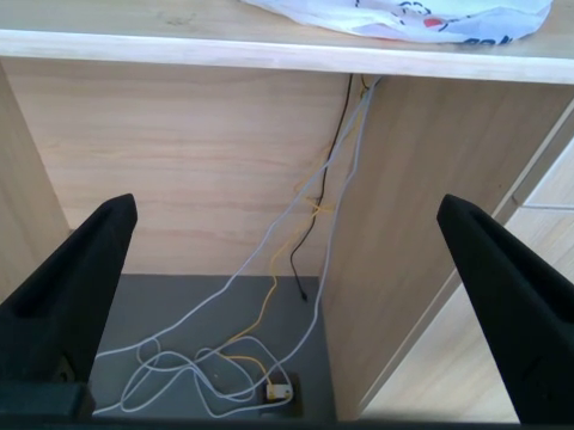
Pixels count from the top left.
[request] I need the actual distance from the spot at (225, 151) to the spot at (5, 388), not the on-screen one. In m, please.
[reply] Best guess: 0.775 m.
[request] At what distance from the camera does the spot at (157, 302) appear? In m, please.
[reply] It's about 1.032 m away.
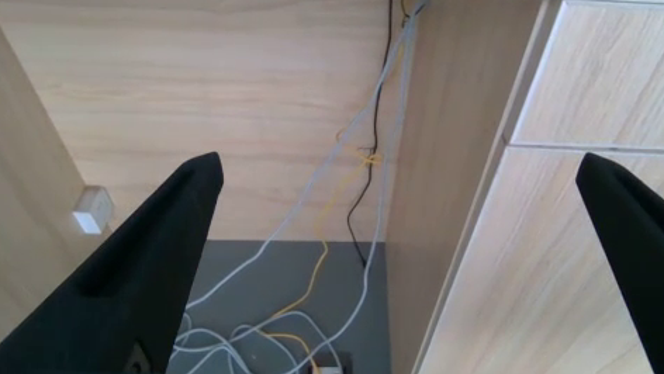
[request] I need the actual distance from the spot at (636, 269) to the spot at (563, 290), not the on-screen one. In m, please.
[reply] Best guess: 0.430 m.
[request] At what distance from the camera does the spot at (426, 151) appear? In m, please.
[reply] It's about 0.639 m away.
